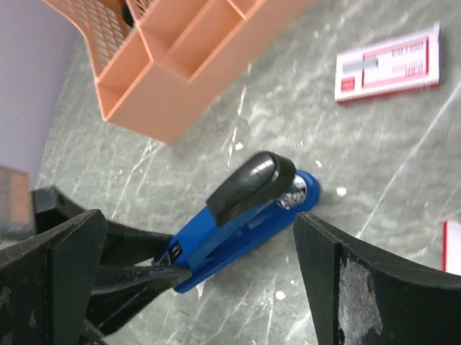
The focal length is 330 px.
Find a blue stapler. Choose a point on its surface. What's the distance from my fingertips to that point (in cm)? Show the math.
Where the fingertips would meet: pixel (198, 221), depth: about 14.9 cm
Blue stapler: pixel (268, 192), depth: about 21.8 cm
Ahead = object depth - fingertip depth = 21.8 - 14.9 = 6.9 cm
Right of the fingertips: about 4.4 cm
Down from the fingertips: about -1.0 cm
Straight-line distance = sqrt(ahead^2 + right^2 + down^2) = sqrt(6.9^2 + 4.4^2 + (-1.0)^2) = 8.2 cm
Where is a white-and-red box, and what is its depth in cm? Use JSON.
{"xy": [386, 68], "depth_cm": 23.2}
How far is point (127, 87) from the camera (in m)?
0.380
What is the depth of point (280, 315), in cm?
25.7
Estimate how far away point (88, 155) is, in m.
0.533
